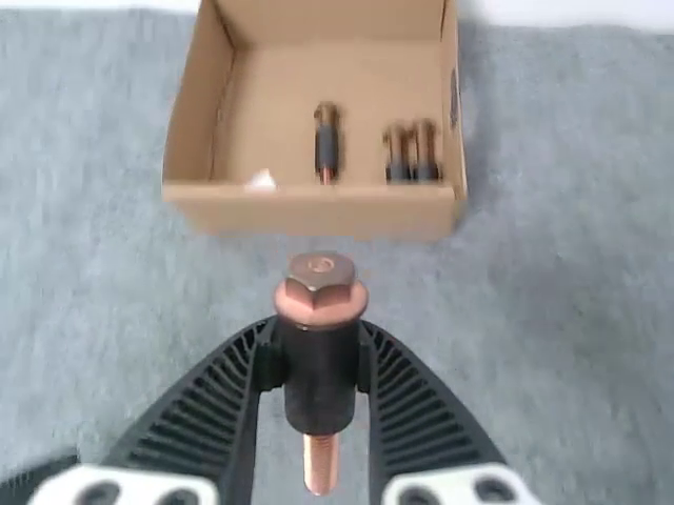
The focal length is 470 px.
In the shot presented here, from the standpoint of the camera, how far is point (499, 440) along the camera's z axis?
0.29m

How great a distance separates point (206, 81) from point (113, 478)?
1.166 feet

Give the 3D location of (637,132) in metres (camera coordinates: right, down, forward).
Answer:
(0.220, -0.091, 0.360)

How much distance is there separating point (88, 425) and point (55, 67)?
0.34 meters

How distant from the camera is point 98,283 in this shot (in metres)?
0.36

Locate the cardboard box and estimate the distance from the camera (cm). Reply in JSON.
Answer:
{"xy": [317, 210], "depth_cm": 30.9}

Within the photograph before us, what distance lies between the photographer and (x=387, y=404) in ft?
0.32

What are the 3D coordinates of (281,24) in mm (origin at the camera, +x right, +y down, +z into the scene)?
(-55, -193, 403)

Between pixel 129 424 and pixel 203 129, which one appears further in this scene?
pixel 203 129

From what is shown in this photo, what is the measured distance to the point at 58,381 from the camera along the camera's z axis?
335 mm

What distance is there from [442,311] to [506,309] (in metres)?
0.04

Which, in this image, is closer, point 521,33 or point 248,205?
point 248,205

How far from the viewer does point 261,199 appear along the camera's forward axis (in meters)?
0.30

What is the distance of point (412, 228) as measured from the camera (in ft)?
1.07

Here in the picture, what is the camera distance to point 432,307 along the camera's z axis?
32.6 cm

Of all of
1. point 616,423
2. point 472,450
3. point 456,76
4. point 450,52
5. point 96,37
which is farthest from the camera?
point 96,37

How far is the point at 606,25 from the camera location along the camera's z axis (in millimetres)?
404

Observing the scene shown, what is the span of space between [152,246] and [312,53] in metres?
0.22
